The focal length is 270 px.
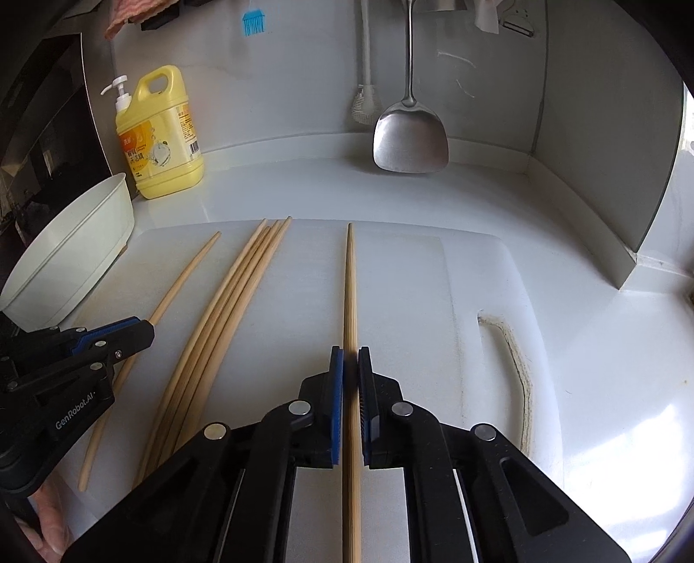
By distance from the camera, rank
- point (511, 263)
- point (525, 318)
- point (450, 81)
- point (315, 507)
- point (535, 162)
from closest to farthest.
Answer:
point (315, 507)
point (525, 318)
point (511, 263)
point (450, 81)
point (535, 162)

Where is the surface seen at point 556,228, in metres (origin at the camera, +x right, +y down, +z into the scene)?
(0.241, -0.078, 0.234)

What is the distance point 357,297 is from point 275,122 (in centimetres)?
34.8

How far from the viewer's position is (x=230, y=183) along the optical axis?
33.4 cm

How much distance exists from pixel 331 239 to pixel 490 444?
0.18m

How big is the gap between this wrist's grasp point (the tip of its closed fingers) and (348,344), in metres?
0.01

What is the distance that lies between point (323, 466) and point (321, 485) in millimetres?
44

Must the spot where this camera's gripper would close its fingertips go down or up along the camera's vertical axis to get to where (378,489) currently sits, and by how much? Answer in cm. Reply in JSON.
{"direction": "down", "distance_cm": 4.5}

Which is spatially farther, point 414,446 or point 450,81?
point 450,81

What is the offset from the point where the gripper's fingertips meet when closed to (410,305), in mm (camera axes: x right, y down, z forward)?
(36, -31, 28)

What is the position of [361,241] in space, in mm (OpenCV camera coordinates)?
(10, -41, 200)

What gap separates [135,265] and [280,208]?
0.544 feet

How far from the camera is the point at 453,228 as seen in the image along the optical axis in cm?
22.8

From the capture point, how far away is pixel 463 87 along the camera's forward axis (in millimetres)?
273

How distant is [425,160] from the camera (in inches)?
11.43

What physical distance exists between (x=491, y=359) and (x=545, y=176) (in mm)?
343

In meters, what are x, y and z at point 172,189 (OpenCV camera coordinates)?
(-0.289, -0.176, 0.344)

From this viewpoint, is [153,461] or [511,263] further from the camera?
[511,263]

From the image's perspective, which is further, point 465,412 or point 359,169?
point 359,169

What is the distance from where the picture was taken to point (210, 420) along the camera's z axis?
0.358 ft

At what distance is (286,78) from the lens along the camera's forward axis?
288 mm

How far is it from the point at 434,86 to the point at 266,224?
12.28 inches

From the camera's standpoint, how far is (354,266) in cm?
17.8

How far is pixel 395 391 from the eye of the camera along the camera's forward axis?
88 mm

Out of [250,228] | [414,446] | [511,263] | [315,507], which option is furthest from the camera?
[250,228]

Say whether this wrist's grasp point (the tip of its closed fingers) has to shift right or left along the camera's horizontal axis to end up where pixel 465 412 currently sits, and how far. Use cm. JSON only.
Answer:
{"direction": "right", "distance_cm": 5.5}

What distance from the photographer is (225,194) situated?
310 millimetres
